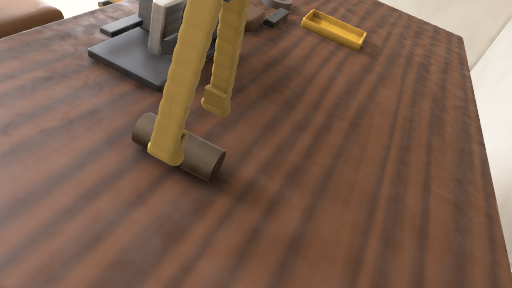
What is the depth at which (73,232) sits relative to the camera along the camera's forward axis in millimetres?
387

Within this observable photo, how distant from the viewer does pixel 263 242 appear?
44.7 cm

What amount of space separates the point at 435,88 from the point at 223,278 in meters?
0.837

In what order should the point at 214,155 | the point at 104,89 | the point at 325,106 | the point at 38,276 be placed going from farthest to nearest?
the point at 325,106, the point at 104,89, the point at 214,155, the point at 38,276

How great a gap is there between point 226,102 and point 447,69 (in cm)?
90.8

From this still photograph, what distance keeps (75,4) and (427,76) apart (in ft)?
7.589

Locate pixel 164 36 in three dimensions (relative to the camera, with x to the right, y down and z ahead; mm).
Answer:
(-162, -191, 640)

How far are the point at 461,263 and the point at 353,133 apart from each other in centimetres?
28.1

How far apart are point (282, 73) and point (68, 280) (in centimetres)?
57.9

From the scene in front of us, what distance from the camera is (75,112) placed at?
52.2 centimetres

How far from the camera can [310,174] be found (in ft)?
1.863

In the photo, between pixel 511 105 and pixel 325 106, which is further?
pixel 511 105

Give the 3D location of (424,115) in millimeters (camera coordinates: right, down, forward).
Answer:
(391, -66, 838)

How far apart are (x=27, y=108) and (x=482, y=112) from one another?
3093 millimetres

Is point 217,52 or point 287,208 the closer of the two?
point 217,52

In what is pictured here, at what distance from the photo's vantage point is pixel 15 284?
334 mm

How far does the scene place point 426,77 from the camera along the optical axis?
1021mm

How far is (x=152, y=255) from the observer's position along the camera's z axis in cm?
39.3

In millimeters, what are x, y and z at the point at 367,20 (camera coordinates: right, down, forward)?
(391, -433, 1267)

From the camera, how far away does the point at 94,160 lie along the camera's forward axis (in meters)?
0.467

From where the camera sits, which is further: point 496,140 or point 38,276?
point 496,140

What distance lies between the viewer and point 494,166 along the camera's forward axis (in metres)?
2.222

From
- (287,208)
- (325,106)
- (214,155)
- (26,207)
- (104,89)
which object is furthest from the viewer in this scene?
(325,106)
